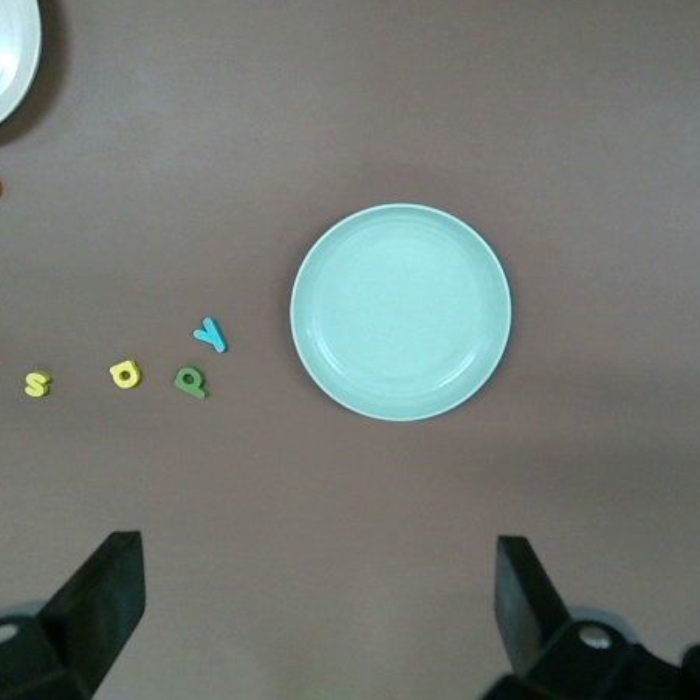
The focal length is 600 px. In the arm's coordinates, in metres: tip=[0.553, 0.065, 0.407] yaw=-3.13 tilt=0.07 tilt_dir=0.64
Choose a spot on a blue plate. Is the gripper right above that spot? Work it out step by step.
Blue plate: pixel (400, 312)
Spot straight below the gripper: (373, 326)
Gap right in the image ≈ 0.025 m
Gap up in the image ≈ 0.013 m
Image right, in the arm's axes = (cos(yaw), sin(yaw)) = (cos(-3.13), sin(-3.13)) = (-1.000, -0.012)
Image up, in the arm's axes = (-sin(yaw), cos(yaw)) = (0.012, -1.000)
Move = gap right × image right + gap up × image up = 0.025 × (-1.000, -0.012) + 0.013 × (0.012, -1.000) = (-0.025, -0.013) m
Goal = tip + move = (0.553, 0.065) + (-0.025, -0.013) = (0.528, 0.052) m
Length of the move = √((-0.025)² + (-0.013)²) = 0.028 m
Lined up (within 0.02 m)? 0.028 ≥ 0.02, so no
